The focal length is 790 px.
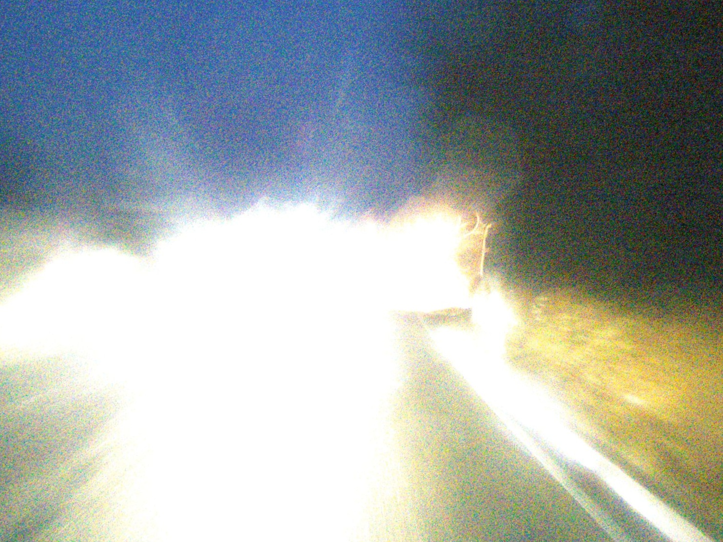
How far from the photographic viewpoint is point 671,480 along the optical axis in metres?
5.50

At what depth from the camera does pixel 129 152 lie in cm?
1711

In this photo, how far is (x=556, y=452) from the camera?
7.04 meters

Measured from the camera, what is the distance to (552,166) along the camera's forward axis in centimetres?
2040

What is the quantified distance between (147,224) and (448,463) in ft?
40.8

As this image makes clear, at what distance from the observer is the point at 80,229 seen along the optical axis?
55.1 ft

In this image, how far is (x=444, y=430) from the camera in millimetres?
7539

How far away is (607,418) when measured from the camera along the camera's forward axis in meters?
7.42

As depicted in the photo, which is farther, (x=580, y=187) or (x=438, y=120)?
(x=438, y=120)

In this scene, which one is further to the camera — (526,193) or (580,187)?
(526,193)

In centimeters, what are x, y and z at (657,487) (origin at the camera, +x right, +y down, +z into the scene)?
(206, 143, 545)

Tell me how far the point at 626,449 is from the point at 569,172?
14382 millimetres

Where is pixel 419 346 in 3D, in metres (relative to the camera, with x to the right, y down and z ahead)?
(1.17, 1.45, 15.92)

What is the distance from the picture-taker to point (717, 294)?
34.1 feet

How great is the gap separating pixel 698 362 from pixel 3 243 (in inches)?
539

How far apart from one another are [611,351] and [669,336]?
109 cm

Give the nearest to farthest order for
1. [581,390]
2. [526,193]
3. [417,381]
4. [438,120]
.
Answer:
[581,390] → [417,381] → [526,193] → [438,120]

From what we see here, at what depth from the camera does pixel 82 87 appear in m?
16.6

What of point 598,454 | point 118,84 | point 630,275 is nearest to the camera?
point 598,454

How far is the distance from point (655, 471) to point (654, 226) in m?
9.23

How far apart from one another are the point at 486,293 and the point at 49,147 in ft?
31.2

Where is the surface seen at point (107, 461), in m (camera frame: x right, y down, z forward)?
(-1.97, 1.41, 6.15)

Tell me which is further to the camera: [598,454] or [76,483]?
[598,454]
